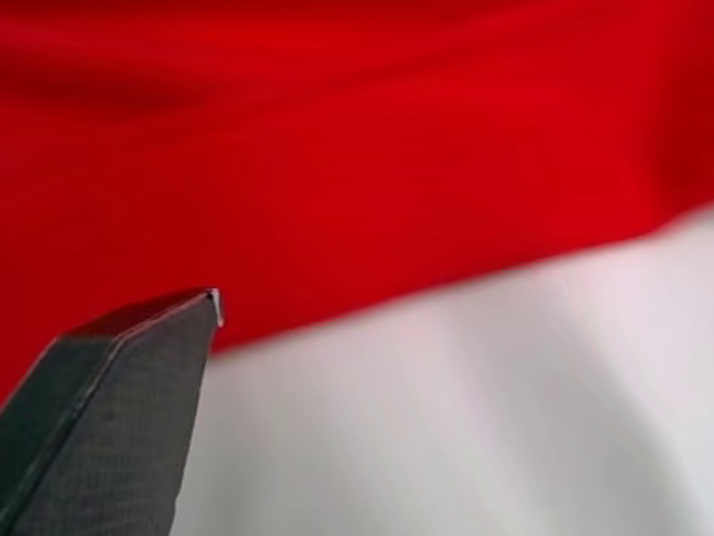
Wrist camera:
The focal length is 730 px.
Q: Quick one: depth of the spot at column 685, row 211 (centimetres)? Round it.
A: 15 cm
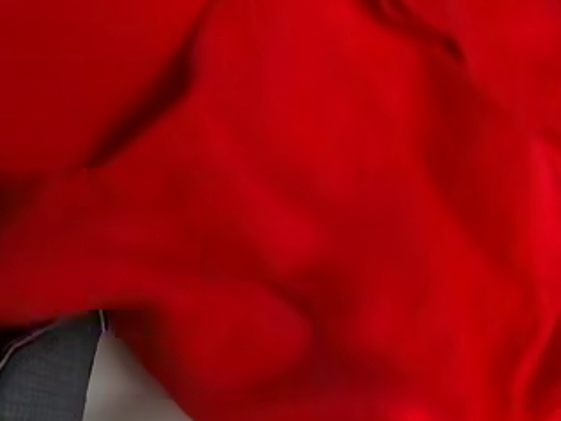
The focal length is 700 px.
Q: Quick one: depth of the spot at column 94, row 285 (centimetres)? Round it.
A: 9 cm
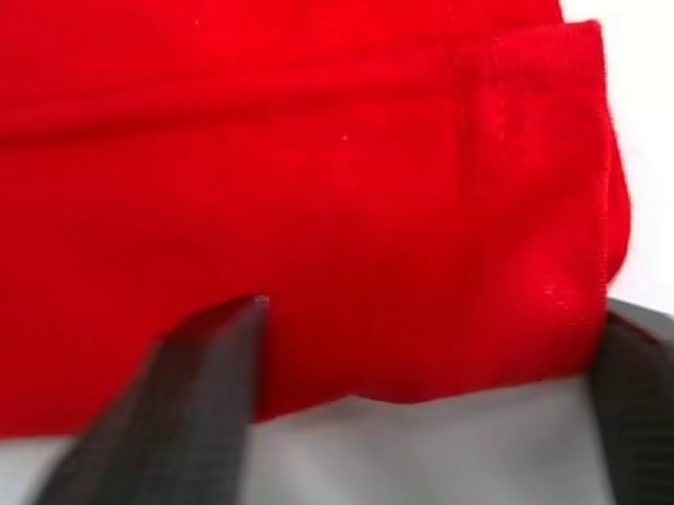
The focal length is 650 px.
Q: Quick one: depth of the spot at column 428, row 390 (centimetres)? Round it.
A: 10 cm
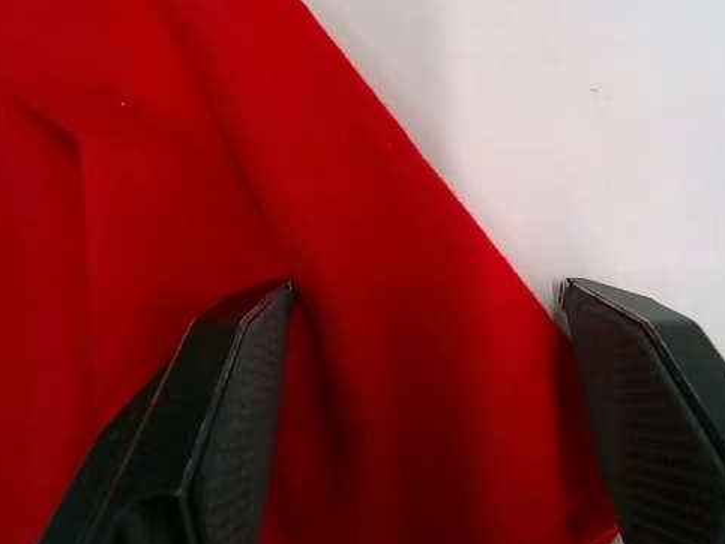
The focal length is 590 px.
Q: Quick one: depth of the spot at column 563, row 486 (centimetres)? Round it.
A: 9 cm
